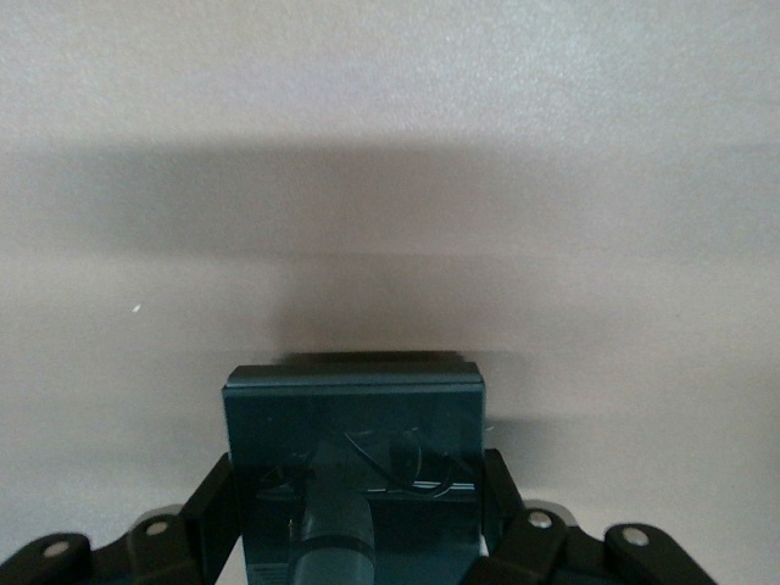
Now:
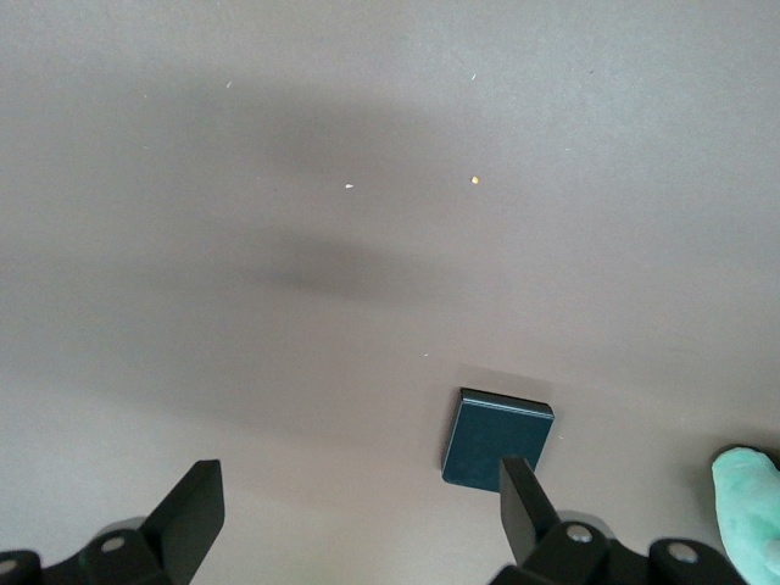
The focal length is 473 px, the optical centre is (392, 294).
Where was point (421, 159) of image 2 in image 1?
out of view
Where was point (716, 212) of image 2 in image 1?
out of view
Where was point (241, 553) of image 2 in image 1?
out of view
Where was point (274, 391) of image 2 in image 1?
out of view
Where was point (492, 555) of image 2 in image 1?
out of view
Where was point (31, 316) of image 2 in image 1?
out of view
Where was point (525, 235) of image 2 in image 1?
out of view
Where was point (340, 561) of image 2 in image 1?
out of view
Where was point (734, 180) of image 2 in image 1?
out of view
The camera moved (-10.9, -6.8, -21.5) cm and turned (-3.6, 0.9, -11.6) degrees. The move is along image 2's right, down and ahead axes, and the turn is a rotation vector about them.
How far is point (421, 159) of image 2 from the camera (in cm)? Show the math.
Match in image 1: out of view, so can't triangulate
Estimated depth ~ 30.1 cm
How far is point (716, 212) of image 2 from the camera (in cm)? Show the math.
Match in image 1: out of view, so can't triangulate
Estimated depth ~ 29.5 cm
